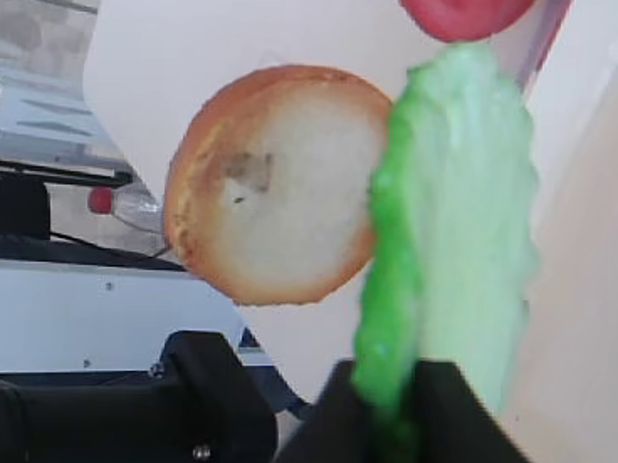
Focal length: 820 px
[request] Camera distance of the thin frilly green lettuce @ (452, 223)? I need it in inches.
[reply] about 5.2 inches
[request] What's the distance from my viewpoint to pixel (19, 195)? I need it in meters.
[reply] about 1.965 meters
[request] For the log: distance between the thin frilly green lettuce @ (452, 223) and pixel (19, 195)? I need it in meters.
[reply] about 1.955 meters
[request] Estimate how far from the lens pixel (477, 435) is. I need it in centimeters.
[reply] about 9.2 centimeters
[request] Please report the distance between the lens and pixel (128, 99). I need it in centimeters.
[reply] about 58.7 centimeters
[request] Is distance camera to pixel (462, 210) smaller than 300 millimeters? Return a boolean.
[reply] true
